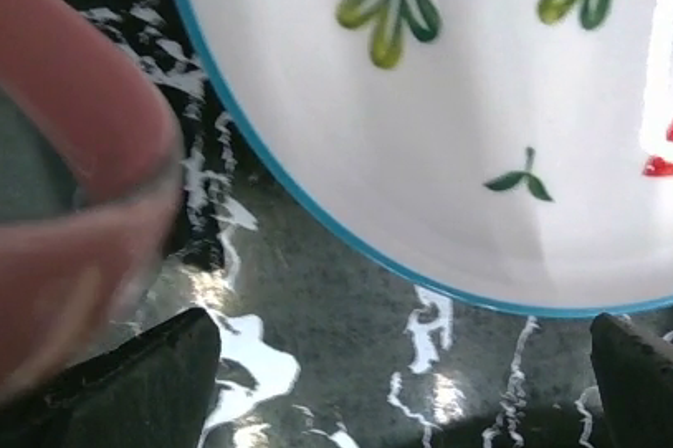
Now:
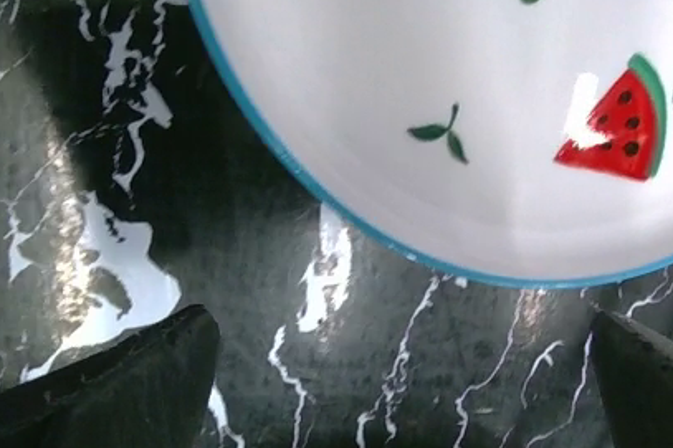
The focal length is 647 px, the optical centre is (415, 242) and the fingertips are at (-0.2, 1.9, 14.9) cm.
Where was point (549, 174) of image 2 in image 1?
[640, 191]
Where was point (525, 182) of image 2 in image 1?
[617, 205]
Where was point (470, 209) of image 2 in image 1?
[561, 244]
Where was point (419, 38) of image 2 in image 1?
[480, 95]
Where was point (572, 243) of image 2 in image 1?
out of view
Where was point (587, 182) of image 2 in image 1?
out of view
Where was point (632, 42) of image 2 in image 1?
out of view
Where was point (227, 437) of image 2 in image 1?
out of view
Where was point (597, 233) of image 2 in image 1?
out of view
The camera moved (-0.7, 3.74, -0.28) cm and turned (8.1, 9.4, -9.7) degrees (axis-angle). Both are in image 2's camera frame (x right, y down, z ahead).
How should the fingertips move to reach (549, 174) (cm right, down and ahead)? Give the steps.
Same point in image 1: (640, 191)
Lens distortion: small
With the camera's turn undone = (640, 191) rotated by (-8.1, -9.4, 9.7) degrees = (525, 311)
Parallax in y = 311 − 174 = 137 px
Pixels from centre = 311 − 242 = 69 px
Depth = (focal length × move down − pixels from centre × move ahead) / parallax = (647 × 3.74 − 69 × (-0.28)) / 137 = (2419.78 − (-19.32)) / 137 = 2439.1 / 137 = 17.8 cm
Right of the camera = (x − centre x) × depth / focal length = (549 − 415) × 17.8 / 647 = 3.7 cm
Down from the camera = (y − centre y) × depth / focal length = (174 − 242) × 17.8 / 647 = -1.9 cm
Offset = (right, down, depth) − fingertips = (3.7, -1.9, 17.8) − (-0.2, 1.9, 14.9) = (3.9, -3.8, 2.9) cm
Between the fingers? no
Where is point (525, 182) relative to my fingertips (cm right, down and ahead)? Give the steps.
Same point in image 1: (617, 205)
Lens distortion: small
With the camera's turn undone = (617, 205) rotated by (-8.1, -9.4, 9.7) degrees = (502, 321)
Parallax in y = 321 − 182 = 139 px
Pixels from centre = 321 − 242 = 79 px
Depth = (focal length × move down − pixels from centre × move ahead) / parallax = (647 × 3.74 − 79 × (-0.28)) / 139 = (2419.78 − (-22.12)) / 139 = 2441.9 / 139 = 17.6 cm
Right of the camera = (x − centre x) × depth / focal length = (525 − 415) × 17.6 / 647 = 3.0 cm
Down from the camera = (y − centre y) × depth / focal length = (182 − 242) × 17.6 / 647 = -1.6 cm
Offset = (right, down, depth) − fingertips = (3.0, -1.6, 17.6) − (-0.2, 1.9, 14.9) = (3.2, -3.5, 2.7) cm
Between the fingers? no
